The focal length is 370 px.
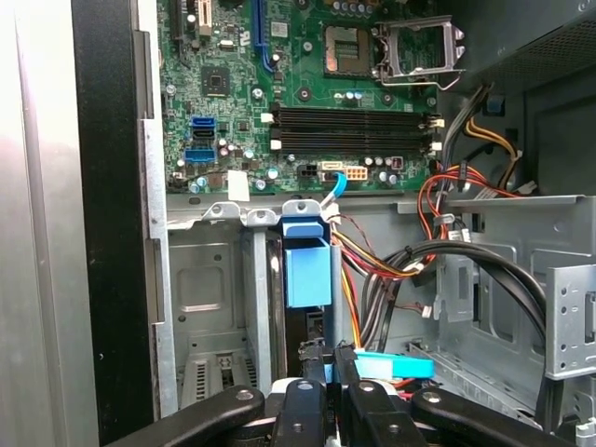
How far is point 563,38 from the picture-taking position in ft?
0.818

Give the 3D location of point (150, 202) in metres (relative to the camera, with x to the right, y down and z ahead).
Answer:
(-0.056, -0.010, 0.140)

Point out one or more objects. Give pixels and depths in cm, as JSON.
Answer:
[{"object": "disk", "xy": [307, 270], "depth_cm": 16.7}]

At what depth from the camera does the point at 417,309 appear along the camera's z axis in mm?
357

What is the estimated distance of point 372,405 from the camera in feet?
0.339

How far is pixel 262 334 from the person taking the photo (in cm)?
16.6

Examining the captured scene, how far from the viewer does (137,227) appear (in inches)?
5.23

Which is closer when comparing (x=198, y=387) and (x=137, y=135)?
(x=137, y=135)

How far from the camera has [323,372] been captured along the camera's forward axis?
14.2 cm

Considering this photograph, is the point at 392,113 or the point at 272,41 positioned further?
the point at 392,113

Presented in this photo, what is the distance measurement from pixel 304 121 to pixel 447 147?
13.8 cm

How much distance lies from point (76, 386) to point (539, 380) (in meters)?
0.346

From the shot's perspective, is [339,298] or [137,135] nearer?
[137,135]

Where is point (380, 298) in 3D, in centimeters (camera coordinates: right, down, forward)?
(6.4, 5.4, 28.4)

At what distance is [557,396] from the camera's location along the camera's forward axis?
0.218 meters

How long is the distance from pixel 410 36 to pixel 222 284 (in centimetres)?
27.6

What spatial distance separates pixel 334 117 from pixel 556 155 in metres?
0.218

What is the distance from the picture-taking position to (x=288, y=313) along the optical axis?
171 mm
